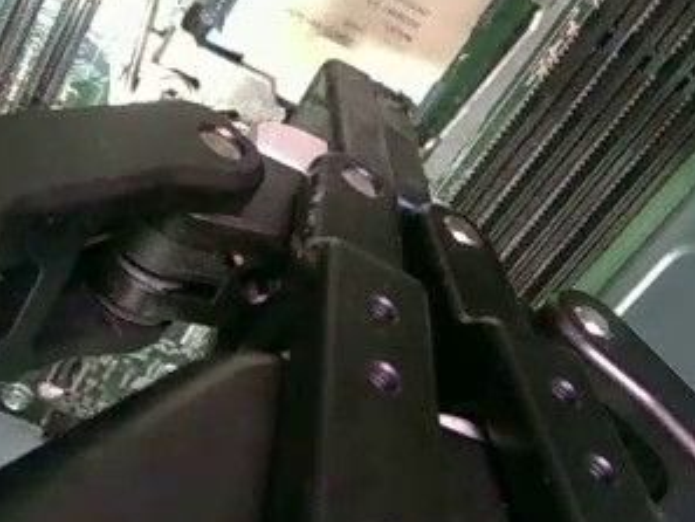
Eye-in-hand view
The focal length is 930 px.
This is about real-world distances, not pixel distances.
[request] How much distance lies between the point at (x=654, y=218) and the point at (x=518, y=66), point to point?
[reply] 54 mm
[request] Calculate the distance from the point at (x=216, y=202) to the point at (x=340, y=464).
[reply] 43 mm
[request] I want to know how far the point at (x=551, y=69) is from the point at (x=441, y=15).
[reply] 31 mm
[request] Of the point at (x=518, y=66) and the point at (x=340, y=464), which one is farther from the camera?
[reply] The point at (x=518, y=66)
